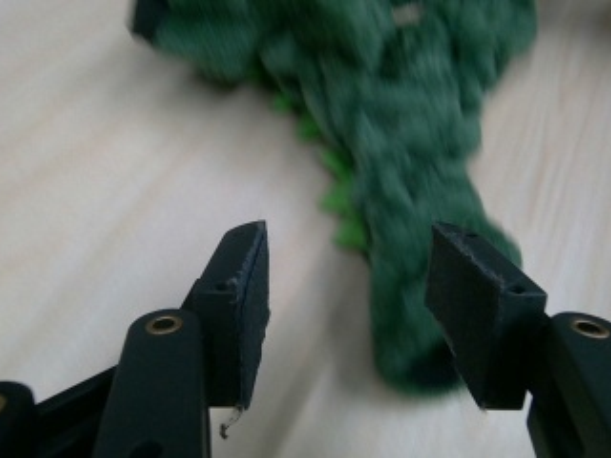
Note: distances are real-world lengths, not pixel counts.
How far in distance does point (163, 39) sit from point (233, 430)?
15.3cm

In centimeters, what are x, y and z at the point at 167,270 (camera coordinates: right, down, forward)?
(-5.2, 1.6, 15.8)

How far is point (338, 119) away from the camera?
0.178 m

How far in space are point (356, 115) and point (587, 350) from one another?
133mm

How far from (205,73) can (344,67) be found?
0.075m

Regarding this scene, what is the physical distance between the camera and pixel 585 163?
0.213 meters

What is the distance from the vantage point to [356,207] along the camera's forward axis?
169 mm

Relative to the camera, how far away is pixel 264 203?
177 millimetres

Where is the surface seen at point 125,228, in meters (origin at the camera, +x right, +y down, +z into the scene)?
(-0.071, 0.000, 0.164)

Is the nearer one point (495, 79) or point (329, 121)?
point (329, 121)

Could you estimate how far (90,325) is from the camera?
0.477 feet

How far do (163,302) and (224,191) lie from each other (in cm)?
5.3

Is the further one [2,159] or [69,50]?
[69,50]

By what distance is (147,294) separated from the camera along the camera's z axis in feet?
0.501

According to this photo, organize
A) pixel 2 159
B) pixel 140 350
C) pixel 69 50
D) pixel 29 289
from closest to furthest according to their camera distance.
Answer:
pixel 140 350 → pixel 29 289 → pixel 2 159 → pixel 69 50

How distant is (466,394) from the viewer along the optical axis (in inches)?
5.87

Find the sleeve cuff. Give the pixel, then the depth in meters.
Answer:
(415, 353), 0.122 meters

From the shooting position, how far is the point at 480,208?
0.543ft
